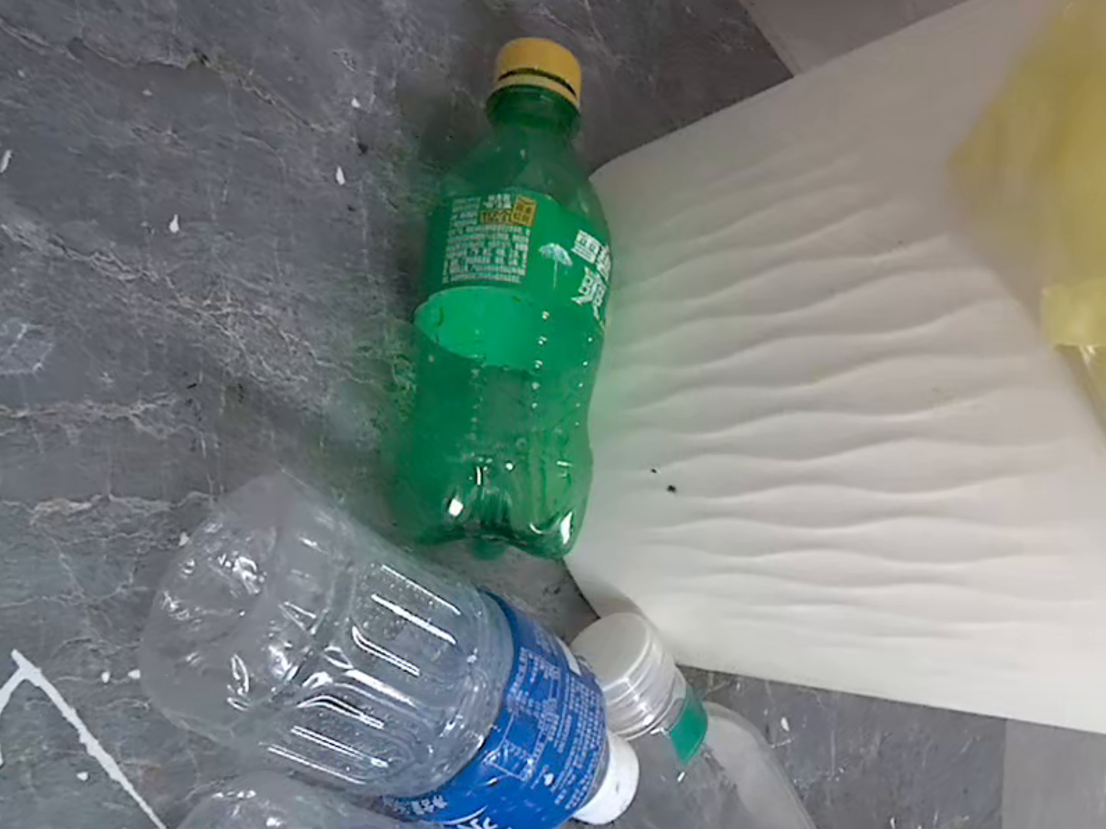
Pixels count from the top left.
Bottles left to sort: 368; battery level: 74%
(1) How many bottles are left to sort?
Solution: There are 368 bottles left to sort.
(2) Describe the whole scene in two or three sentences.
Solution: Several plastic bottles lie on a grey, marble-patterned surface, including a green one and a clear one with a blue label. To the right is a large white object with a wavy, ridged surface. A blurry yellow shape shows at the right edge.
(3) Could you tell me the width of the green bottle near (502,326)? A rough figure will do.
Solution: My estimate is 2 inches.
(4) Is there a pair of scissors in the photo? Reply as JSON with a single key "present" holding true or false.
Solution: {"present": false}
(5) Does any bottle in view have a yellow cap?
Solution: Yes, one does.
